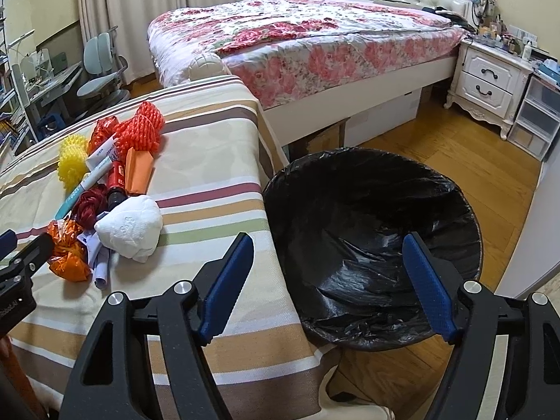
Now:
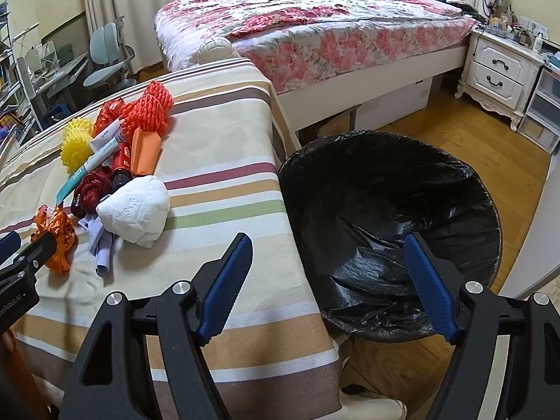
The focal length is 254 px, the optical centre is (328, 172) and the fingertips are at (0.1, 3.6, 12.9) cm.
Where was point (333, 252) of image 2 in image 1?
[319, 265]
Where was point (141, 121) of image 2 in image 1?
[134, 141]
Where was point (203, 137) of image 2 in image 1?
[193, 157]
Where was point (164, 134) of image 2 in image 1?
[156, 153]
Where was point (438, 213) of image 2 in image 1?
[422, 226]
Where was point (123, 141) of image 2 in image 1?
[117, 159]
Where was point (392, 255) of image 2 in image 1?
[377, 268]
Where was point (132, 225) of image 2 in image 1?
[128, 242]
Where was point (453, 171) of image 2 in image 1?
[435, 186]
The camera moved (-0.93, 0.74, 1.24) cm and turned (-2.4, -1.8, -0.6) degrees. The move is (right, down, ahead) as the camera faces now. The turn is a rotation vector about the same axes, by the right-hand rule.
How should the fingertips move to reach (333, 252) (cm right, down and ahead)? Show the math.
In image 1: (319, 265)
Lens distortion: small
With the camera's turn undone = (319, 265) rotated by (2.4, 1.8, 0.6) degrees = (326, 253)
Disparity in x = 326 - 333 = -7 px, too small to triangulate
Estimated depth ≈ 33.9 cm
Right of the camera ≈ 0.6 cm
Down from the camera ≈ 11.1 cm
Offset = (right, down, depth) - fingertips = (0.6, 11.1, 33.9) - (0.1, 3.6, 12.9) = (0.5, 7.5, 21.0) cm
Between the fingers? no
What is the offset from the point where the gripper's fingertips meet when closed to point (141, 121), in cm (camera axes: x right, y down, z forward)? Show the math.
In image 1: (134, 141)
Lens distortion: too large to triangulate
Estimated depth ≈ 19.8 cm
Right of the camera ≈ -18.7 cm
Down from the camera ≈ -5.1 cm
Offset = (right, down, depth) - fingertips = (-18.7, -5.1, 19.8) - (0.1, 3.6, 12.9) = (-18.8, -8.7, 6.9) cm
Between the fingers? no
